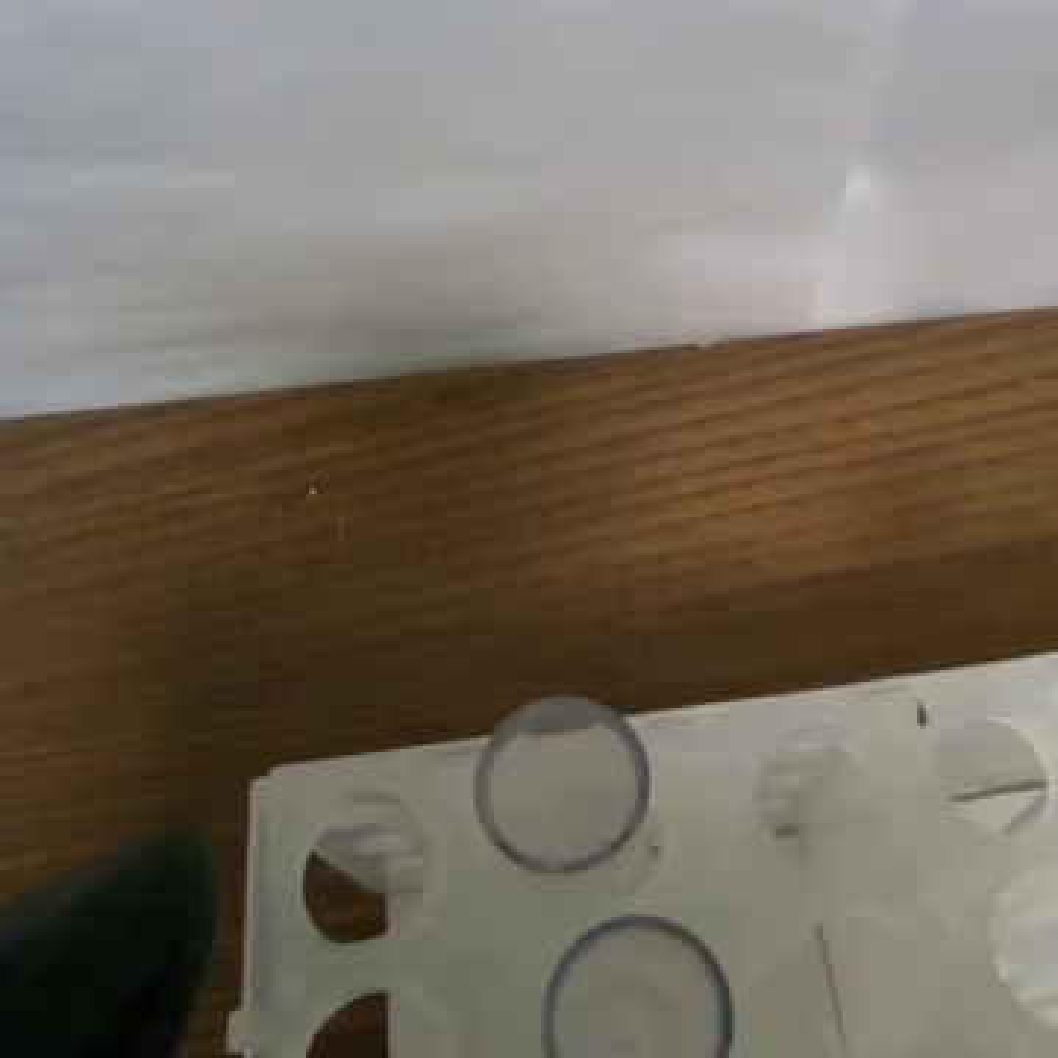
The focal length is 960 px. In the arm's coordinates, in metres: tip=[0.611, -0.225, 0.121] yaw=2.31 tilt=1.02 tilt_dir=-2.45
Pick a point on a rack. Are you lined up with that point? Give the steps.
Rack: pixel (918, 912)
Going straight down, the gripper lands at: (655, 938)
Error right in the picture ≈ 0.035 m
Error up in the picture ≈ 0.004 m
Picture right, in the arm's axes = (cos(yaw), sin(yaw)) = (cos(2.31), sin(2.31)) = (-0.674, 0.739)
Picture up, in the arm's axes = (-sin(yaw), cos(yaw)) = (-0.739, -0.674)
Move = error right × picture right + error up × picture up = 0.035 × (-0.674, 0.739) + 0.004 × (-0.739, -0.674) = (-0.027, 0.023) m
New position = tip + move = (0.611, -0.225) + (-0.027, 0.023) = (0.584, -0.202) m
Distance to move = √((-0.027)² + 0.023²) = 0.035 m
Lined up (within 0.02 m)? 0.035 ≥ 0.02, so no
